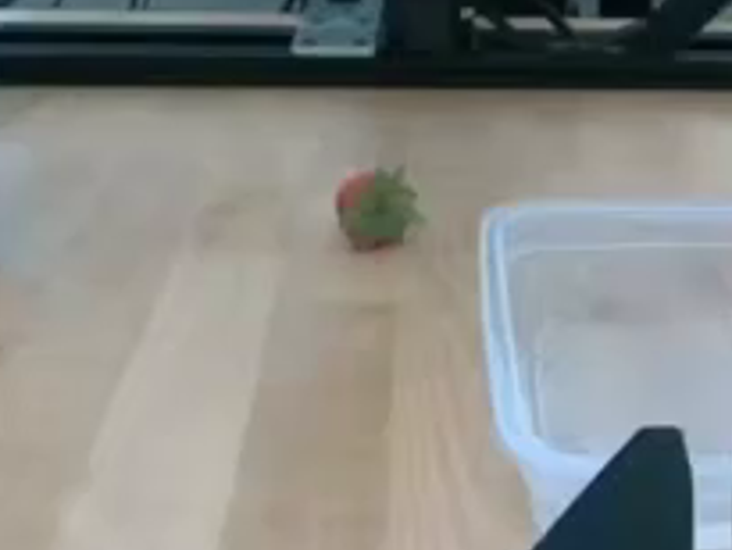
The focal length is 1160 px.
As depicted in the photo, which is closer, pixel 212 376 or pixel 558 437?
pixel 558 437

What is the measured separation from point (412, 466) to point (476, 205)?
208 millimetres

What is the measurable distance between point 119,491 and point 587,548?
0.308 meters

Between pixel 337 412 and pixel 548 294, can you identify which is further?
pixel 548 294

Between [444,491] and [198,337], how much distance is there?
132mm

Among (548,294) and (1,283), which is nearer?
(548,294)

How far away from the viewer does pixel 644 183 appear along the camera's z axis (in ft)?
1.874

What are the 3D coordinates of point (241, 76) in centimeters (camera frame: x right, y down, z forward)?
(-6.9, -11.7, 71.6)

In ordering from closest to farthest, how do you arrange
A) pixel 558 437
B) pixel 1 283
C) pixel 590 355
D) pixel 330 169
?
pixel 558 437
pixel 590 355
pixel 1 283
pixel 330 169

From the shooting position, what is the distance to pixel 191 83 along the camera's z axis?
71.8 cm

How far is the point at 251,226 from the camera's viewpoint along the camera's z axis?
0.538m

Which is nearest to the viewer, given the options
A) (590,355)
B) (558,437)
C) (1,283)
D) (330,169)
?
(558,437)

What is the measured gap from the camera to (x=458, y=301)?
46.8 centimetres

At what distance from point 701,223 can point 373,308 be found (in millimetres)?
133

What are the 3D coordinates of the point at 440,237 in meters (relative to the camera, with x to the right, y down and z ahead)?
(0.035, -0.017, 0.520)

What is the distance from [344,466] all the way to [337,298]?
111 mm

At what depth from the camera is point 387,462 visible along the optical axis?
14.70 inches

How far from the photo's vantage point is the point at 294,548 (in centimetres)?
33.9

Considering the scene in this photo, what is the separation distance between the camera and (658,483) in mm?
89

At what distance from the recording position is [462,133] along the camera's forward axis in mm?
638

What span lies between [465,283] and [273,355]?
8.9 cm

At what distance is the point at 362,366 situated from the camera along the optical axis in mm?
426

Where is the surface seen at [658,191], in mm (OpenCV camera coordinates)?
(146, -42, 561)
